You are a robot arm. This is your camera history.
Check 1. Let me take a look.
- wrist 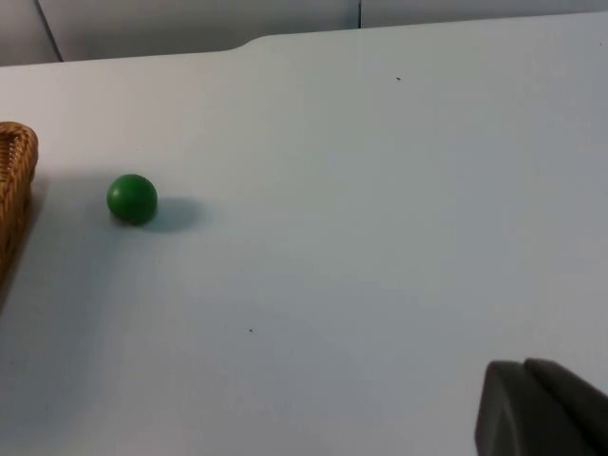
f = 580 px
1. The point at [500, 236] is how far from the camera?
49.3 cm
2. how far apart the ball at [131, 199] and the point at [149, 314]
10.7 cm
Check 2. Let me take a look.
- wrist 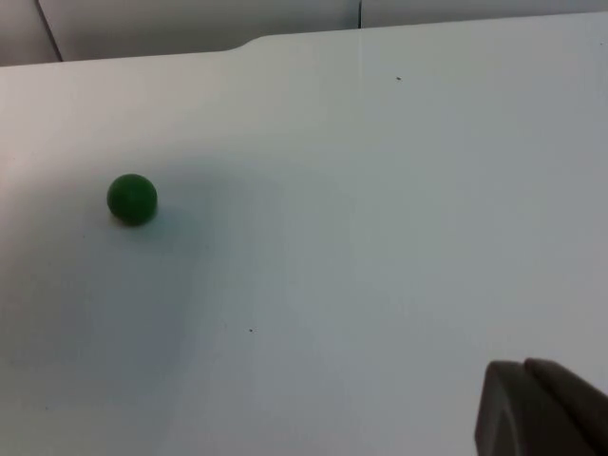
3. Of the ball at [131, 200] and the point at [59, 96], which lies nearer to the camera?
the ball at [131, 200]
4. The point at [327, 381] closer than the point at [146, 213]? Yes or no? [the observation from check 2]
yes
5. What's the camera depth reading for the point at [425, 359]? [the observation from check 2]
41.6 cm
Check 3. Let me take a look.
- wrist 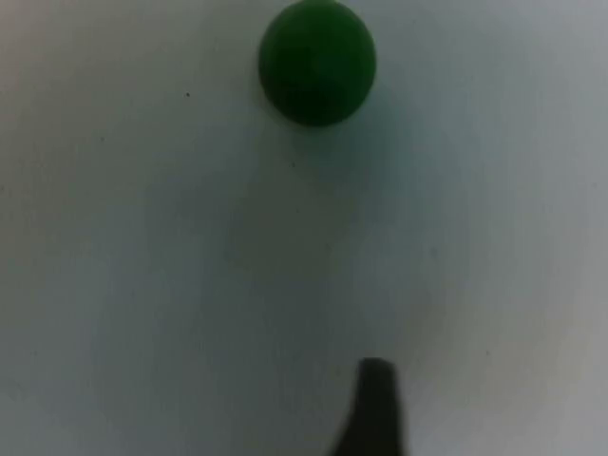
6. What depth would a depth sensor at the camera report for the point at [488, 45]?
22.9 cm
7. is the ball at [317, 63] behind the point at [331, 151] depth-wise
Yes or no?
no
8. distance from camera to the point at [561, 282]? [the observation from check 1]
45.7 cm
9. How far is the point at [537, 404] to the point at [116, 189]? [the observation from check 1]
46.0 cm
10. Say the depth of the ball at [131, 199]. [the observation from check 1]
50.3 cm
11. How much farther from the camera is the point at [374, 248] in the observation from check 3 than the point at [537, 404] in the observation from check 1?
11.9 cm
